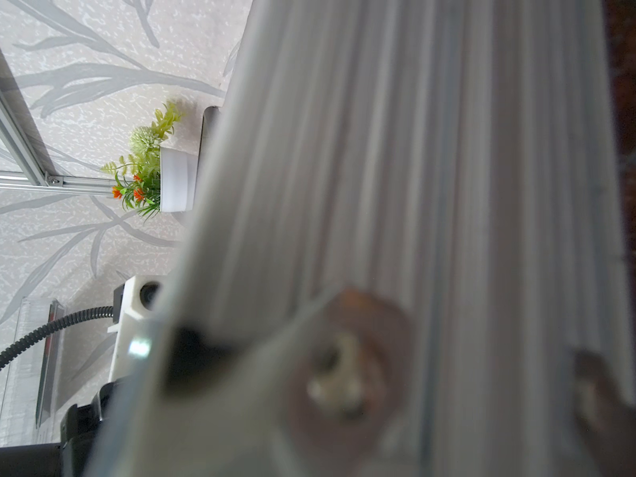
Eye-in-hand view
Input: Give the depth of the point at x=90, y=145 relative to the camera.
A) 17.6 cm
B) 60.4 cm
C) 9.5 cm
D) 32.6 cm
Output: B
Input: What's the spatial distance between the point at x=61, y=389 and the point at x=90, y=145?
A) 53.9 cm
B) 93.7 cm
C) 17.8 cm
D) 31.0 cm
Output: A
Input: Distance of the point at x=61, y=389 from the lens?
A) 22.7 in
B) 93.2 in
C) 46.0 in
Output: A
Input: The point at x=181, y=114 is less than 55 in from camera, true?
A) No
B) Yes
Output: B
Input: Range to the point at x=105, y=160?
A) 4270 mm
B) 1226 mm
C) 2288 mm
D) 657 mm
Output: D
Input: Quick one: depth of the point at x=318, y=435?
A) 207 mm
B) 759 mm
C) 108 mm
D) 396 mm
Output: C
